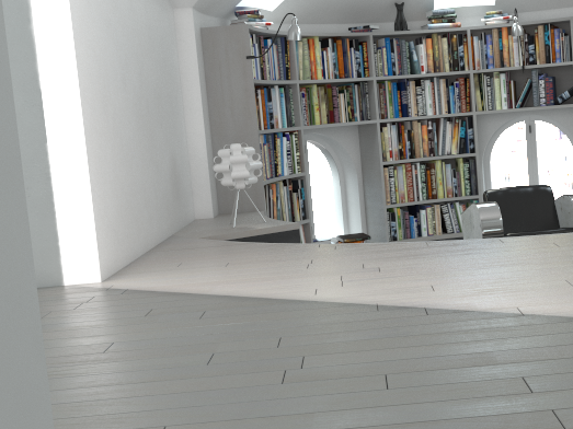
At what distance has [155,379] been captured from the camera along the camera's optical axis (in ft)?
8.52

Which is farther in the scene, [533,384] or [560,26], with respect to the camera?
[560,26]

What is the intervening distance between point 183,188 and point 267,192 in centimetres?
111

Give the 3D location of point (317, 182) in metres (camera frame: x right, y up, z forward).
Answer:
(0.95, 0.99, 29.73)

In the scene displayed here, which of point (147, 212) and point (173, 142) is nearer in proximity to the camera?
point (147, 212)

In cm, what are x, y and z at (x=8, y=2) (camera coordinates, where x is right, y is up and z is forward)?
(-118, 91, 432)

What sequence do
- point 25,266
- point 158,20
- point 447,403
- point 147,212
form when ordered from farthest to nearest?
point 158,20 → point 147,212 → point 447,403 → point 25,266

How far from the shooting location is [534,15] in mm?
8909

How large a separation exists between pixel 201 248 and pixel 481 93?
14.5 feet

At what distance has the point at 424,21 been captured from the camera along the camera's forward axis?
29.7ft

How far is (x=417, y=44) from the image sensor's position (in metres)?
8.91

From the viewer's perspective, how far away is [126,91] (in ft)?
17.1

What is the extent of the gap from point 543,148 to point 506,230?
2706 centimetres

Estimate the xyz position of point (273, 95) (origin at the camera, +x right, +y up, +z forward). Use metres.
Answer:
(-0.10, 0.95, 7.81)

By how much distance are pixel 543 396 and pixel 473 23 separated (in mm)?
7414

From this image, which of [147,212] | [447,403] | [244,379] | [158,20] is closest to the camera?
[447,403]

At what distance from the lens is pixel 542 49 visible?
8601 mm

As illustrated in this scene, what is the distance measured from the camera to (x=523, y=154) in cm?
3288

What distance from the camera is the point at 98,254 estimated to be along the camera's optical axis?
174 inches

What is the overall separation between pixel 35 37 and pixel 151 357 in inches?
78.9

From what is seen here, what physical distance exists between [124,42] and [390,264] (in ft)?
6.77

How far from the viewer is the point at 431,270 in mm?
3860

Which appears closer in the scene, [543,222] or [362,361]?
[362,361]
